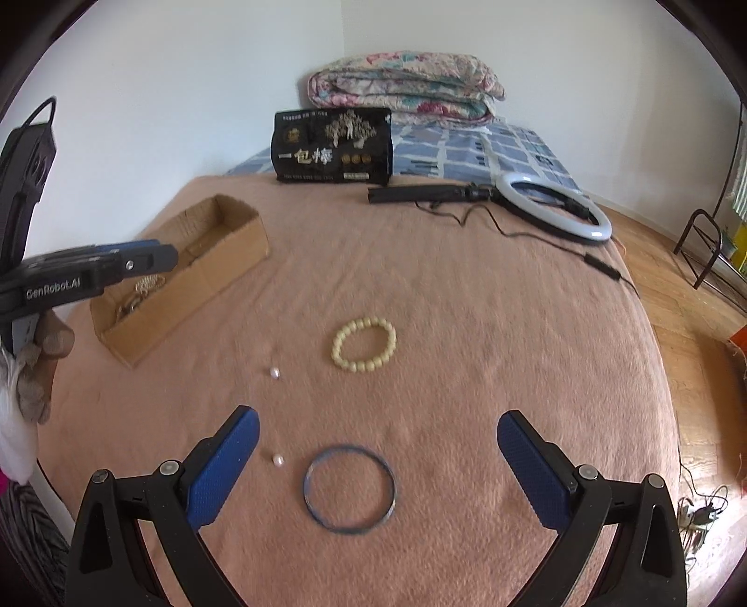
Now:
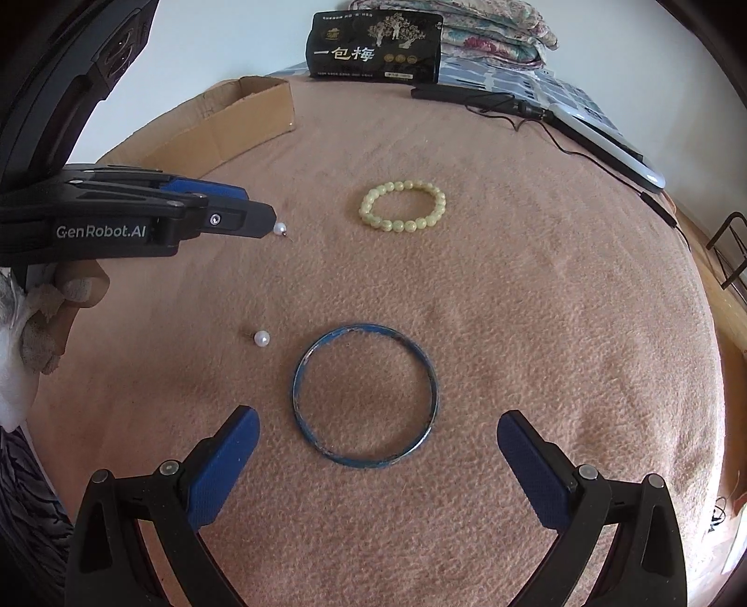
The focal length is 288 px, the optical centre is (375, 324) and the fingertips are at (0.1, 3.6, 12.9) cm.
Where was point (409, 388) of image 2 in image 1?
[377, 484]
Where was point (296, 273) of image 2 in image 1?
[292, 411]
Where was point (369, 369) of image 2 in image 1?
[351, 475]
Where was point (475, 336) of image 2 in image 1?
[420, 444]
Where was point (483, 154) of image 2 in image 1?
[430, 269]
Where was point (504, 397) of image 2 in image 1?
[442, 482]
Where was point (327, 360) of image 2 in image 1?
[323, 472]
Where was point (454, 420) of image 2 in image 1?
[408, 501]
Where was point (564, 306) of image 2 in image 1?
[489, 409]
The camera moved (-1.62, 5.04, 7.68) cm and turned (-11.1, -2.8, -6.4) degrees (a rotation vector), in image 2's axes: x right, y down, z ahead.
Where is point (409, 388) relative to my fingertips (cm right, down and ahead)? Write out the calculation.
Same point in image 1: (377, 484)
Lens distortion: too large to triangulate
Estimated depth ≈ 13.3 cm
Right of the camera = (x - centre x) × depth / focal length = (409 - 375) × 13.3 / 288 = 1.6 cm
Down from the camera = (y - centre y) × depth / focal length = (388 - 324) × 13.3 / 288 = 3.0 cm
From the fingertips = (right, down, depth) - fingertips = (1.6, 3.0, 13.3) - (0.1, 3.6, 12.9) = (1.5, -0.6, 0.4) cm
Between the fingers? maybe
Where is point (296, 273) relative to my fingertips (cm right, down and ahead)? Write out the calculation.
Same point in image 1: (292, 411)
Lens distortion: too large to triangulate
Estimated depth ≈ 16.5 cm
Right of the camera ≈ -4.7 cm
Down from the camera ≈ -3.0 cm
From the fingertips = (right, down, depth) - fingertips = (-4.7, -3.0, 16.5) - (0.1, 3.6, 12.9) = (-4.8, -6.6, 3.6) cm
Between the fingers? no
